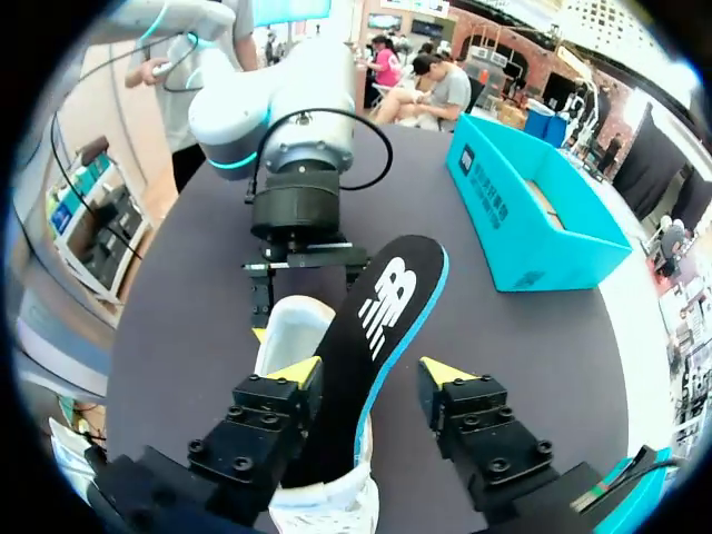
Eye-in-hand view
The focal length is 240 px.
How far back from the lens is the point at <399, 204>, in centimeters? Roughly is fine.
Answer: ~41cm
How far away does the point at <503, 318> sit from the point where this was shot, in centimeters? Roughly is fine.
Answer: ~29cm
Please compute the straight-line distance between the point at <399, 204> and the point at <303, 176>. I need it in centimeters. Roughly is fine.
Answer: ~25cm
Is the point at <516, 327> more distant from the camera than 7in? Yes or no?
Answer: Yes
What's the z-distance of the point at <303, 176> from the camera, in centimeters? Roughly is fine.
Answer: ~18cm
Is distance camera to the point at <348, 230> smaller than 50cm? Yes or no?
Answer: Yes
